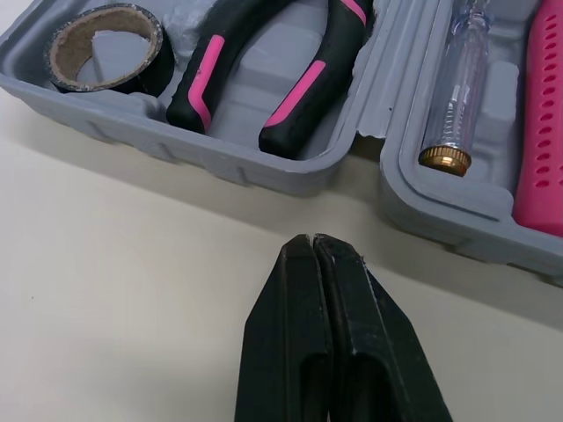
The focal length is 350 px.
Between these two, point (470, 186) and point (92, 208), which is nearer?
point (470, 186)

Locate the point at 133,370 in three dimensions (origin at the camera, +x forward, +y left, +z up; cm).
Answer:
(8.7, 3.8, -4.1)

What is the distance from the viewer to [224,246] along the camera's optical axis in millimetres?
101

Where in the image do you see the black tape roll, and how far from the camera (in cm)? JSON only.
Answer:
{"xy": [106, 59], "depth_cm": 11.7}

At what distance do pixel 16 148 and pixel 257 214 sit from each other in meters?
0.088

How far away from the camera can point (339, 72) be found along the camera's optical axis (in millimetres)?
106

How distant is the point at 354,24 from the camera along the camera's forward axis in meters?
0.113

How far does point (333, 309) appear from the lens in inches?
2.53

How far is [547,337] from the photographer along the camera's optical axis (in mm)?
90

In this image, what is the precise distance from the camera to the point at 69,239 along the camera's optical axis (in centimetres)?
10.3

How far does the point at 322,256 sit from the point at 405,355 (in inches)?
1.19

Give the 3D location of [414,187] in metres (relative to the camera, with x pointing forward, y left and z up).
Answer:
(0.085, -0.032, 0.006)

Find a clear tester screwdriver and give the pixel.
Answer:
(453, 96)

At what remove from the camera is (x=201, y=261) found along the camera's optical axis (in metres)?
0.100

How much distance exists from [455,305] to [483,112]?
6.0 centimetres

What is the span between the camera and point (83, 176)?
0.367 ft

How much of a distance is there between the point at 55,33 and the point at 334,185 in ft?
0.354

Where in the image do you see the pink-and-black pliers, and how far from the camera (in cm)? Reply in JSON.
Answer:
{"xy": [303, 103], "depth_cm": 9.9}

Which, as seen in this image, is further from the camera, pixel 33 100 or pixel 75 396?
pixel 33 100
